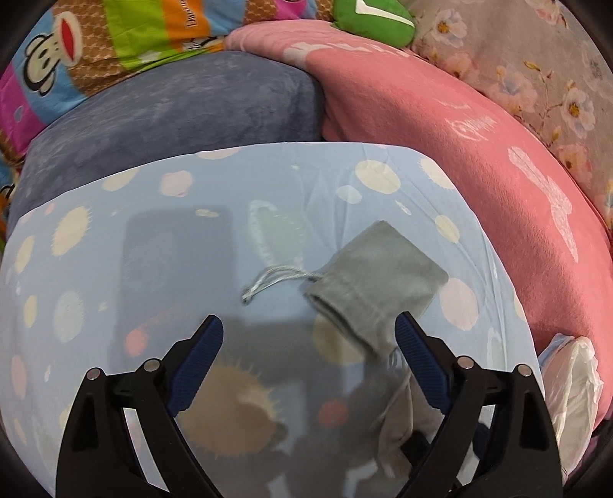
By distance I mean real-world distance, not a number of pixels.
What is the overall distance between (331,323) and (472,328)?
0.129 m

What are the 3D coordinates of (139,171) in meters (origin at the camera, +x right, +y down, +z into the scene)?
(-0.181, -0.083, 0.198)

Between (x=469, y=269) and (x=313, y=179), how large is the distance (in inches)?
6.94

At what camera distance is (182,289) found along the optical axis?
14.5cm

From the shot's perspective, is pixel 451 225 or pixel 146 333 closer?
pixel 146 333

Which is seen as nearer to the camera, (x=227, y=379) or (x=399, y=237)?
(x=227, y=379)

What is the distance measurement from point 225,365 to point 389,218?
177 millimetres

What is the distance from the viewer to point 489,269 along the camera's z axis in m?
0.195

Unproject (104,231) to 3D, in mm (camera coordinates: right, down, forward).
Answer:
(-187, -16, 158)

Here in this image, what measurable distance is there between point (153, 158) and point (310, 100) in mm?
347

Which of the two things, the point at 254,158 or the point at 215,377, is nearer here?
the point at 215,377

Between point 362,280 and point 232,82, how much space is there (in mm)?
446

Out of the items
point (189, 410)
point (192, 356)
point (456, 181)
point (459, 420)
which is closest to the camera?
point (459, 420)

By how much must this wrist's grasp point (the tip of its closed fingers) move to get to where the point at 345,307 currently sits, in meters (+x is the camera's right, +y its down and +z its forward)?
(0.024, 0.001, 0.008)

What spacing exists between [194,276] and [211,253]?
0.070ft

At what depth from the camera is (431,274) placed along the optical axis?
0.556ft

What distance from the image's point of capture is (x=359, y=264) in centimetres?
16.4

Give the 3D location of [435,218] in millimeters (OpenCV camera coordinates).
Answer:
(132, -31, 216)

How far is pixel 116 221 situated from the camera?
0.539 ft

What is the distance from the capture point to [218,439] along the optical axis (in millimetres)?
99

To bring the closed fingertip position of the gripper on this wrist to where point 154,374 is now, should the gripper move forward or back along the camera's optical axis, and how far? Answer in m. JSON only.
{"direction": "back", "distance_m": 0.070}

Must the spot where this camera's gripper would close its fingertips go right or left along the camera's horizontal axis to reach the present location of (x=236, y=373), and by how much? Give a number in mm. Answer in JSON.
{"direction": "left", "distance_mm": 42}

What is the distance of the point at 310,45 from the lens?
0.397 m

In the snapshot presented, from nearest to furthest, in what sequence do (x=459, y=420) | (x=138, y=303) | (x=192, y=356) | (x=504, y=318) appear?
(x=459, y=420) → (x=192, y=356) → (x=138, y=303) → (x=504, y=318)

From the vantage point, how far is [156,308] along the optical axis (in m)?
0.135

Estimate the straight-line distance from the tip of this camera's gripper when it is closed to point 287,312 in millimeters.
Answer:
23

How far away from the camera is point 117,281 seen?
0.455 ft
